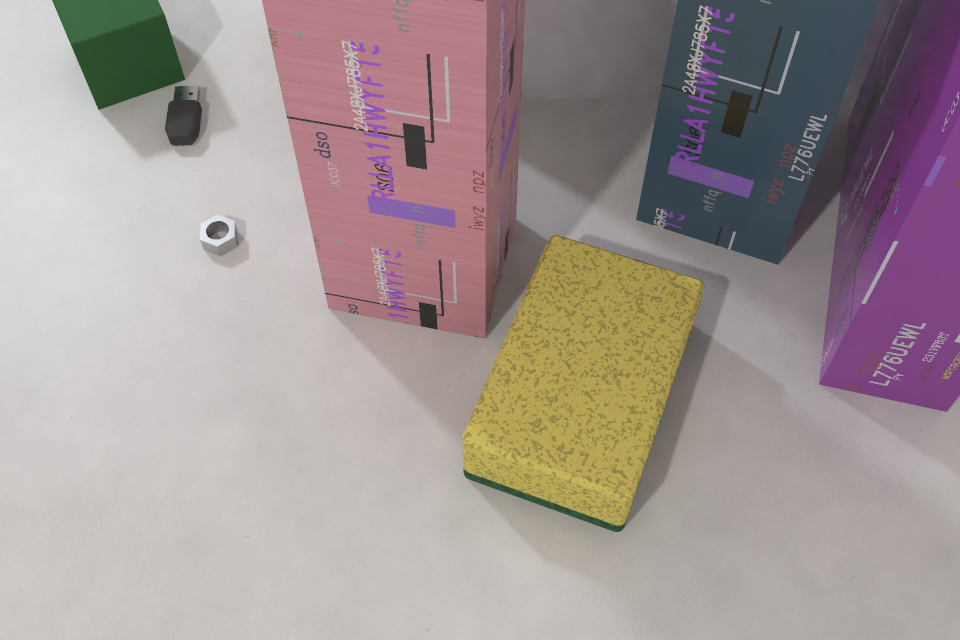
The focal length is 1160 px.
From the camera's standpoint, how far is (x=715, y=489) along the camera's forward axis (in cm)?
48.4

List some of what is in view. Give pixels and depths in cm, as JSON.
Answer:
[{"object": "USB stick", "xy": [184, 116], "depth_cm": 57.7}, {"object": "cube", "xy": [120, 47], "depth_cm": 56.8}]

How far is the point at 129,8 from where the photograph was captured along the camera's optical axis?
56.6 cm

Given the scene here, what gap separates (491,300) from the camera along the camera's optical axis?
51.6 cm

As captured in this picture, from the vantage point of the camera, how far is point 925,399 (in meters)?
0.497

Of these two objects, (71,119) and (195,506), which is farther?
(71,119)

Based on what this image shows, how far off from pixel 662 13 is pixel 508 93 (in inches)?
5.62

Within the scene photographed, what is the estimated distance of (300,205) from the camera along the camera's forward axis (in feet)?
1.841

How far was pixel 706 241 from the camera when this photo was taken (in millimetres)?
548

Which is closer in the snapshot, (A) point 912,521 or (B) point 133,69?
(A) point 912,521

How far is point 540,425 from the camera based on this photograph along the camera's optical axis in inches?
18.05

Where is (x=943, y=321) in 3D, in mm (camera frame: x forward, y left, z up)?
(448, -179, -1)

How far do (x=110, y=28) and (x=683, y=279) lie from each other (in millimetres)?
300

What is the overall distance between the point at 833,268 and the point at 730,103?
111 millimetres

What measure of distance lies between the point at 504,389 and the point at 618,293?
67mm

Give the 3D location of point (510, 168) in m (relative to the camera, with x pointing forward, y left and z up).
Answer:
(0.493, -0.013, 0.065)

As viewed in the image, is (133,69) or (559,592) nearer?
(559,592)

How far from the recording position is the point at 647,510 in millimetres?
479
